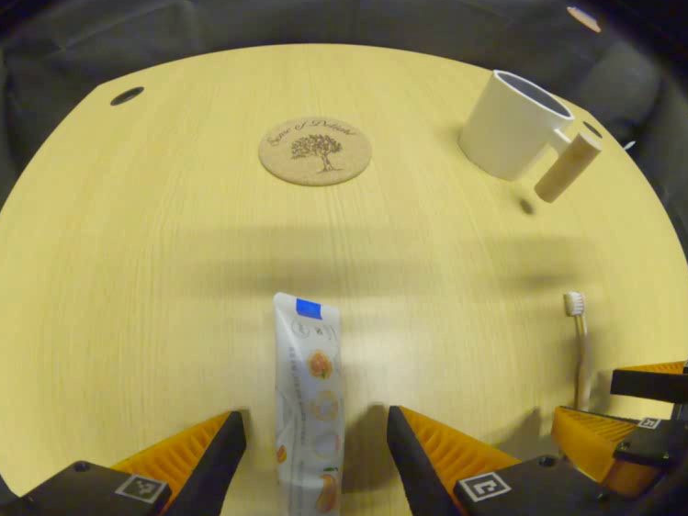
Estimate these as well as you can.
What's the camera depth reading for the point at column 212, row 392 (mm)? Roughly is fine. Leave out the unit. Answer: 134
What's the camera depth reading for the point at column 202, row 333 (mm)? Roughly is fine. Leave out the unit. Answer: 146
What's the camera depth reading for the point at column 406, row 229 (mm)? Roughly is fine. Leave out the unit. Answer: 187
What's the camera depth reading for the point at column 193, row 255 (mm)? Roughly is fine. Leave out the unit. Answer: 164
